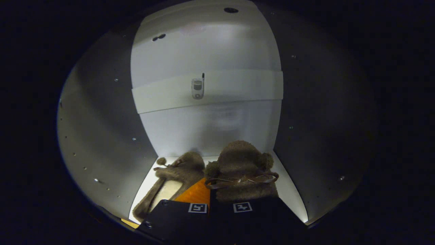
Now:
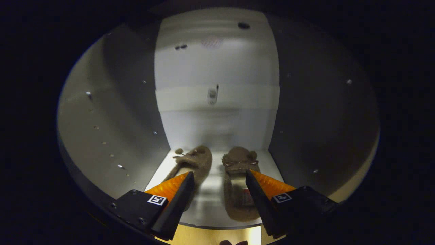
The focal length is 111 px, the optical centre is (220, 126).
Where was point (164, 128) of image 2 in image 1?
[147, 132]
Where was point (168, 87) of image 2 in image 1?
[147, 83]
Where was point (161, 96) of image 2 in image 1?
[139, 94]
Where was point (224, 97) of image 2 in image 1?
[214, 88]
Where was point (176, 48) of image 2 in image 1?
[154, 39]
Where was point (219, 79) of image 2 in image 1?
[205, 67]
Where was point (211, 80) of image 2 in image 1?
[195, 69]
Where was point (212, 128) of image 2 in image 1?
[203, 129]
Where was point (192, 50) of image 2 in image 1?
[171, 39]
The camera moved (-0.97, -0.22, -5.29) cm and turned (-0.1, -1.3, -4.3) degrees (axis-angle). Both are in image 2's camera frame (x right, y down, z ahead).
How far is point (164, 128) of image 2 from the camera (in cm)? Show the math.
In image 1: (147, 132)
Lens distortion: too large to triangulate
Estimated depth: about 26.6 cm
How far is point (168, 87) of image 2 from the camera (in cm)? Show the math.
In image 1: (147, 83)
Lens distortion: too large to triangulate
Estimated depth: about 21.3 cm
